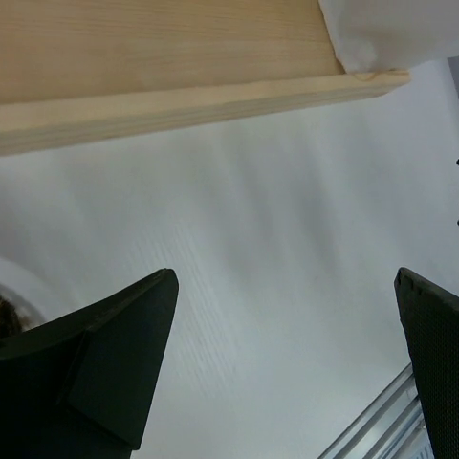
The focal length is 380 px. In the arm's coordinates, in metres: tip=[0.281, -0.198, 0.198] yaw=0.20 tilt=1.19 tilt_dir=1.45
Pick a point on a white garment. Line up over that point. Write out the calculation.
White garment: at (375, 33)
Spot straight below the gripper: (140, 292)
Error right in the image: about 0.241 m
Error up in the image: about 0.314 m
Image right, in the arm's axes = (cos(yaw), sin(yaw)) = (cos(0.20), sin(0.20)) = (0.980, 0.199)
Image up, in the arm's axes = (-sin(yaw), cos(yaw)) = (-0.199, 0.980)
Move = error right * image right + error up * image up = 0.241 * (0.980, 0.199) + 0.314 * (-0.199, 0.980) = (0.174, 0.356) m
Goal = tip + move = (0.281, -0.198) + (0.174, 0.356) = (0.455, 0.158) m
Length of the move = sqrt(0.174^2 + 0.356^2) = 0.396 m
Lined up before the move (within 0.02 m)? 0.396 >= 0.02, so no
